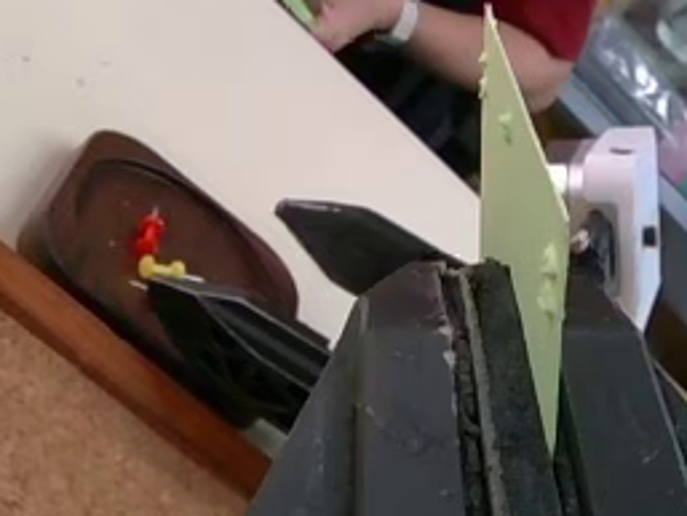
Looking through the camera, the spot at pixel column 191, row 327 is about 30 centimeters away.
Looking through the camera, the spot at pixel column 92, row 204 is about 32 centimeters away.
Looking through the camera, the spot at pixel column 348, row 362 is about 8 centimeters away.
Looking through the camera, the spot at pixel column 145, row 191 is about 36 centimeters away.
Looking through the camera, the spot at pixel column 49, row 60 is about 40 centimeters away.
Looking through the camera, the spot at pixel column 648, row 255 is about 27 centimeters away.
